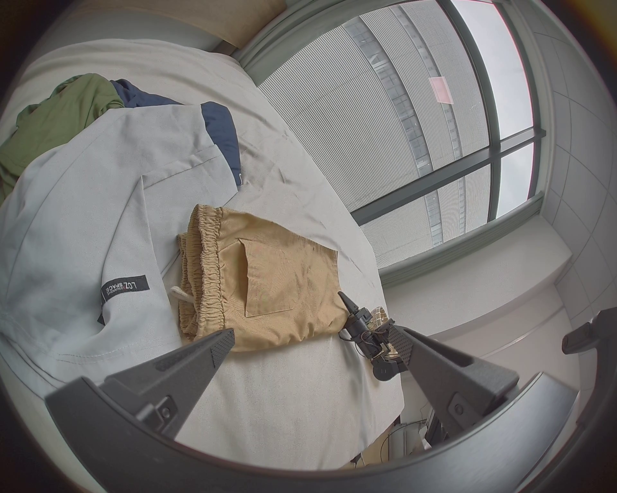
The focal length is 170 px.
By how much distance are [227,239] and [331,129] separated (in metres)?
1.182

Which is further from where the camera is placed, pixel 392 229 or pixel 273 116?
pixel 392 229

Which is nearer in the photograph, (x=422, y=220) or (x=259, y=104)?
(x=259, y=104)

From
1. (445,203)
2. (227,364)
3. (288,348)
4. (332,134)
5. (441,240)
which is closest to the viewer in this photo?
(227,364)

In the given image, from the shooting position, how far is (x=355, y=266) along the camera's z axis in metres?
0.832

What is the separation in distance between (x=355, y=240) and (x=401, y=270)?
1.102 m

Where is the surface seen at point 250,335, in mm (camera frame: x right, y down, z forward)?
(-71, 111, 186)

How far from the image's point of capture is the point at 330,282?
0.472m

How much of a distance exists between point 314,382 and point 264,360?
0.139 m

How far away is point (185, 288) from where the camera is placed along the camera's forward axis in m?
0.158

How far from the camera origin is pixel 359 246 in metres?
1.107

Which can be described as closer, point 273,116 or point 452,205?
point 273,116

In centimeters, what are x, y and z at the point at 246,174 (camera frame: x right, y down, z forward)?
(-14.4, -17.2, 35.9)

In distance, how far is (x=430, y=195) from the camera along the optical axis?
4.213 ft

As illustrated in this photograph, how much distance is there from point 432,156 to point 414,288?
5.024ft

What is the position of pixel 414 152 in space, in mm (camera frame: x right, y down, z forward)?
(871, -773, 1107)

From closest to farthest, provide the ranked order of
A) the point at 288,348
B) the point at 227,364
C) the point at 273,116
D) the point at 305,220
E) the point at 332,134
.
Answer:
the point at 227,364 < the point at 288,348 < the point at 305,220 < the point at 273,116 < the point at 332,134

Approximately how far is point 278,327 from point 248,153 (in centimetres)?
42.1

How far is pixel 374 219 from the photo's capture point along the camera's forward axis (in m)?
1.479

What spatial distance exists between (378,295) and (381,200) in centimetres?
87.3

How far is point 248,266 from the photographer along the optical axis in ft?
0.743

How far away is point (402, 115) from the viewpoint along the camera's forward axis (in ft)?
3.007

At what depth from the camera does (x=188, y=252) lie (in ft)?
0.524
